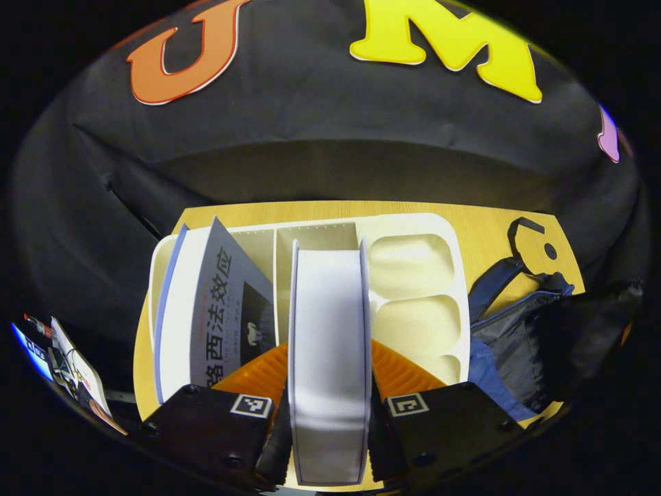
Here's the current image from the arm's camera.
Query: Nearer to camera: the surface at x=257, y=320, or the surface at x=220, y=366? Use a full sentence.
Result: Of the surface at x=257, y=320 and the surface at x=220, y=366, the lower depth value goes to the surface at x=220, y=366.
Query: Please compute the straight-line distance between the surface at x=257, y=320 and the surface at x=411, y=365. Round it. Reply in plain English.
Result: Straight-line distance, the surface at x=257, y=320 to the surface at x=411, y=365: 14 centimeters.
Query: what is distance of the surface at x=502, y=184 to the camera
Round it. Use a full sentence.
Result: The range from the camera to the surface at x=502, y=184 is 36 centimeters.
Query: Which is farther out, the surface at x=343, y=342 or the surface at x=393, y=242? Use a full sentence.
Result: Between the surface at x=343, y=342 and the surface at x=393, y=242, the object deeper in the scene is the surface at x=393, y=242.
Query: How far is it from the surface at x=502, y=184 over to the surface at x=196, y=129? Round it. Use a full sentence.
Result: The actual distance between the surface at x=502, y=184 and the surface at x=196, y=129 is close to 65 centimeters.
Query: Farther one, the surface at x=411, y=365 or the surface at x=196, y=129? Use a full sentence.
Result: Given the surface at x=411, y=365 and the surface at x=196, y=129, the farther one from the lens is the surface at x=196, y=129.
